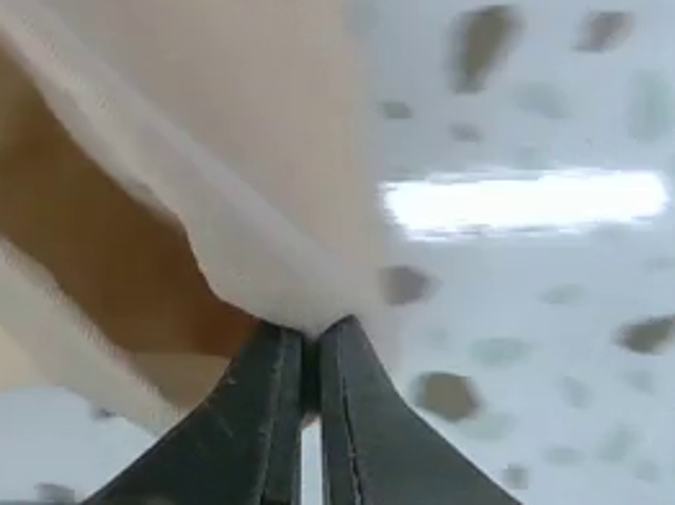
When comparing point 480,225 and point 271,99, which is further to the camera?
point 480,225

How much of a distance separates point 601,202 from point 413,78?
0.062 metres

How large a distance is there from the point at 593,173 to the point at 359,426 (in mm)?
184

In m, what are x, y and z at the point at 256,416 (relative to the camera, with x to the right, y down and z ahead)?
(-0.008, 0.016, 0.101)

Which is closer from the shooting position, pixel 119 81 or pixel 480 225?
pixel 119 81

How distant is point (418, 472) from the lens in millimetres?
88

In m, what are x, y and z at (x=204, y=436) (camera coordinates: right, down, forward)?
(-0.013, 0.017, 0.096)

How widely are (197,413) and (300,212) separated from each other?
6.33 inches

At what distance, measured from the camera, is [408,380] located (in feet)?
0.934

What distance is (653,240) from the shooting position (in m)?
0.276

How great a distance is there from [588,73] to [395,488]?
7.66 inches

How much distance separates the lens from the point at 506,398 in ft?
0.951

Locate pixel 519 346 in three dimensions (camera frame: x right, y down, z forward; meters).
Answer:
(0.050, 0.026, 0.284)

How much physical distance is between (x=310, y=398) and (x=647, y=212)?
0.171 metres

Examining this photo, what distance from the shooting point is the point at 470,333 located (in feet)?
0.923

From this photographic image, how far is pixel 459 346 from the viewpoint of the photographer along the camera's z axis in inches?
11.12

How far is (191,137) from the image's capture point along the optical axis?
24.7 centimetres

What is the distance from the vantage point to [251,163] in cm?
25.3

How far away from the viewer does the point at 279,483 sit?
88 millimetres

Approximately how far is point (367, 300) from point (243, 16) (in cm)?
8.2
